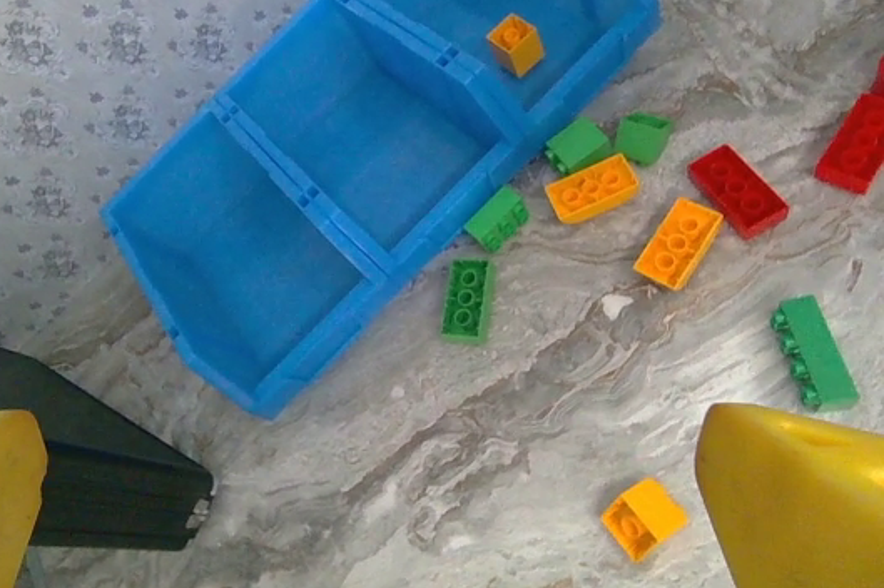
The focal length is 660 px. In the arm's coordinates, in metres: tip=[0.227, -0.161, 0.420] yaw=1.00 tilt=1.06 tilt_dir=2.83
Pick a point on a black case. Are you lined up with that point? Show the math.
Black case: at (121, 488)
Spot straight below the gripper: (644, 569)
Offset right in the picture ≈ -0.319 m
Offset up in the picture ≈ 0.049 m
Picture right, in the arm's axes = (cos(yaw), sin(yaw)) = (cos(1.00), sin(1.00)) = (0.540, 0.841)
Picture up, in the arm's axes = (-sin(yaw), cos(yaw)) = (-0.841, 0.540)
Move = offset right · picture right + offset up · picture up = -0.319 · (0.540, 0.841) + 0.049 · (-0.841, 0.540) = (-0.213, -0.242) m
Target = tip + move = (0.227, -0.161) + (-0.213, -0.242) = (0.014, -0.403) m
Distance to move = √((-0.213)² + (-0.242)²) = 0.322 m
Lined up (within 0.02 m)? 0.322 ≥ 0.02, so no
